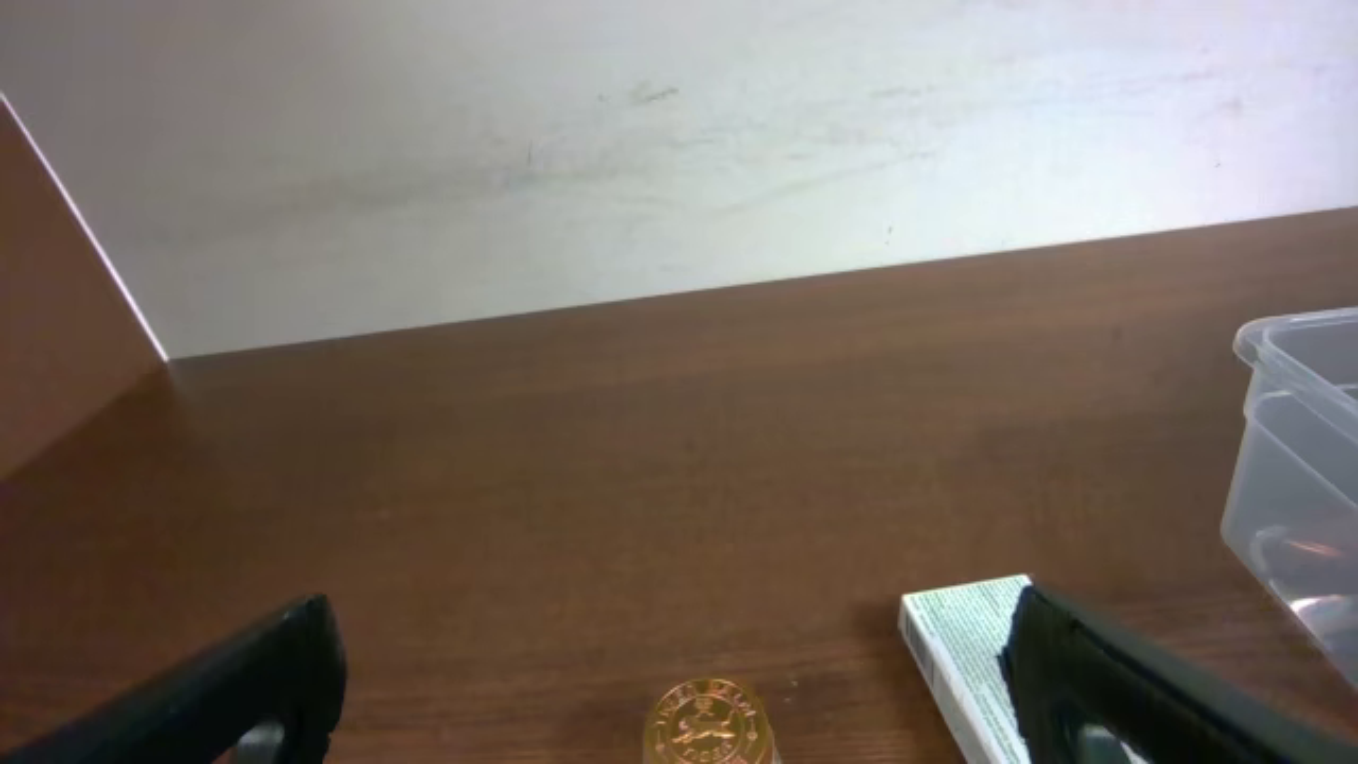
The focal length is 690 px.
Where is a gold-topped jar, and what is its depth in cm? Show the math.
Location: (709, 728)
Edge pixels: (648, 721), (767, 721)
Apparent span = 767 - 648 = 119 px
Real span ≈ 3.6 cm
Distance = focal length * real span / apparent span = 690 * 3.6 / 119 = 20.9 cm
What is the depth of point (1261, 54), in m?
0.513
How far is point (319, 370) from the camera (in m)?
0.595
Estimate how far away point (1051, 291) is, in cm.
52.0
